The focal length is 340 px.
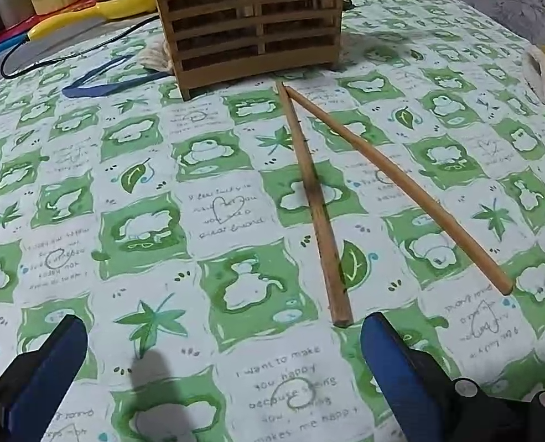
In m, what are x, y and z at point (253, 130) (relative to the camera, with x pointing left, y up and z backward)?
(0.012, 0.058, -0.213)

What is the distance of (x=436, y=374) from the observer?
77 millimetres

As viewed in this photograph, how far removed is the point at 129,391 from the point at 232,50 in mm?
237

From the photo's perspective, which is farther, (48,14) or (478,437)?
(48,14)

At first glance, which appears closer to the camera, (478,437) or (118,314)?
(478,437)

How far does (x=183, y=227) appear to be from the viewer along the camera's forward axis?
163 mm

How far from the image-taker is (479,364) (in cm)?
11.5

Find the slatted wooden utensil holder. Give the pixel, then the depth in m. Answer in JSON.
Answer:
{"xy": [252, 12], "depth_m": 0.214}

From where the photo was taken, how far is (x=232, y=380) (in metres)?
0.116

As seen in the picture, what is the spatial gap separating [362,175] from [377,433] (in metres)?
0.132

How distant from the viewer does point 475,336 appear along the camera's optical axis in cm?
12.3

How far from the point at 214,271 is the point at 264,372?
0.050 m

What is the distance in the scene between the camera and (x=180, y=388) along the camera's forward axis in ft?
0.371

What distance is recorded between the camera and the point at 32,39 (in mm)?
397

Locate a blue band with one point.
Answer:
[99,91]

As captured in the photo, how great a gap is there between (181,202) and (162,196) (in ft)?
0.042

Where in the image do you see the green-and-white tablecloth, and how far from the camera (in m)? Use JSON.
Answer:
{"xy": [169, 200], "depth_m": 0.174}

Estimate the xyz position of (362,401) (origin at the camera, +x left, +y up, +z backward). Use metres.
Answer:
(-0.035, -0.066, -0.110)

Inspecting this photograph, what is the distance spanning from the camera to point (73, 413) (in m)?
0.101

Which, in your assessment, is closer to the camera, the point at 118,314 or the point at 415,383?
the point at 415,383
